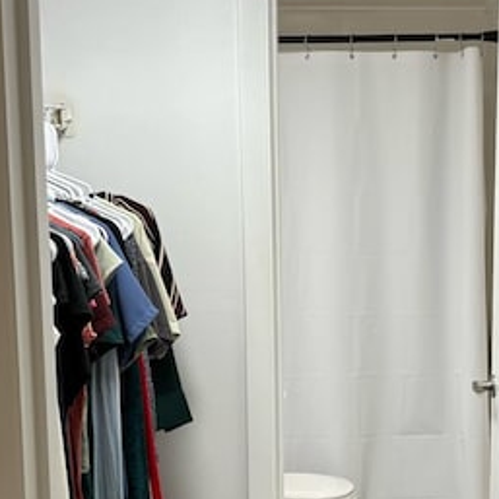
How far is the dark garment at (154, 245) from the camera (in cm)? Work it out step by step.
Opposite edges: (104, 191), (184, 319)
Real size ≈ 32.4 cm
Size in the image = √((184 - 104)² + (319 - 191)²) = 151 px
Focal length ≈ 1130 px
Depth = focal length · real size / size in the image = 1130 · 32.4 / 151 = 242.5 cm
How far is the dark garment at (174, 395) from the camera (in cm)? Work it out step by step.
Opposite edges: (154, 351), (176, 430)
Real size ≈ 17.8 cm
Size in the image = √((176 - 154)² + (430 - 351)²) = 82 px
Depth = focal length · real size / size in the image = 1130 · 17.8 / 82 = 245.3 cm
